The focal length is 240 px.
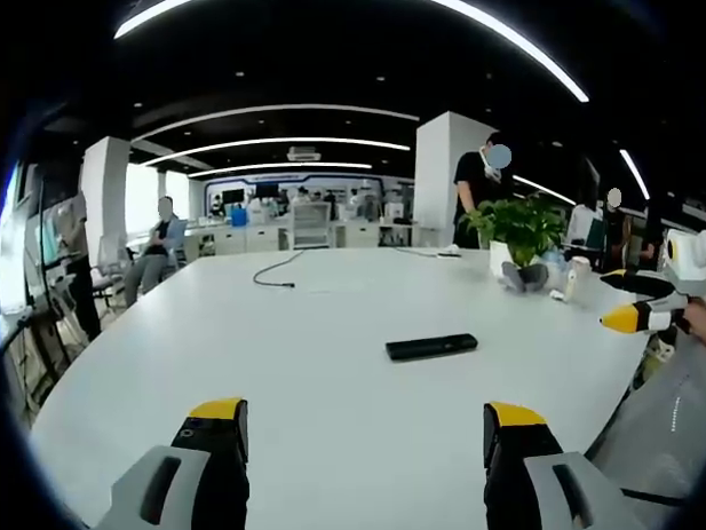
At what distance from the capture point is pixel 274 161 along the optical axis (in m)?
5.065

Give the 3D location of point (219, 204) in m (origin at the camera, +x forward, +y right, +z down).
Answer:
(4.750, -3.021, -1.407)

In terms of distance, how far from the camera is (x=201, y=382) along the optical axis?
252mm

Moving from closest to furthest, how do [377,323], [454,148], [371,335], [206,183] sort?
[371,335], [377,323], [454,148], [206,183]

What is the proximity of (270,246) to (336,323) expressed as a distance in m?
2.398

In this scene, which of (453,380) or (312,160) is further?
(312,160)

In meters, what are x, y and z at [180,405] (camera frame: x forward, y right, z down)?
(0.202, -0.217, 0.164)

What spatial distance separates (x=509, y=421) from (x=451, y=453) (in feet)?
0.499

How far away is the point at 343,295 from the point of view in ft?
1.888

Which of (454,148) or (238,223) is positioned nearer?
(454,148)

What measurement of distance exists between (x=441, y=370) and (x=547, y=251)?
2.100ft

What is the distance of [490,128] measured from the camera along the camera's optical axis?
2720 mm

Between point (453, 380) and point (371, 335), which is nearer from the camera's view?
point (453, 380)

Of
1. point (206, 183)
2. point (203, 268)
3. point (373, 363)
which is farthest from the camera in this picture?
point (206, 183)

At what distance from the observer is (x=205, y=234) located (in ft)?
8.334

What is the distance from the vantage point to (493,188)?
4.771 feet

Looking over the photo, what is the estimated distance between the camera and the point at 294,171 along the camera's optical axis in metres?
5.144

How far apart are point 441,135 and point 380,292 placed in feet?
10.476

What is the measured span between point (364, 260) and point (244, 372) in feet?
2.344

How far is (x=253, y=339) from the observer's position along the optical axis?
14.64 inches

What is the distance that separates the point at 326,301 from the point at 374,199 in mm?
3195

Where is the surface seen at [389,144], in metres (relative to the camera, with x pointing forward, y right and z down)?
(4.691, 0.736, -2.583)

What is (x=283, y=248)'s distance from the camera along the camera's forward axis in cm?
271.6
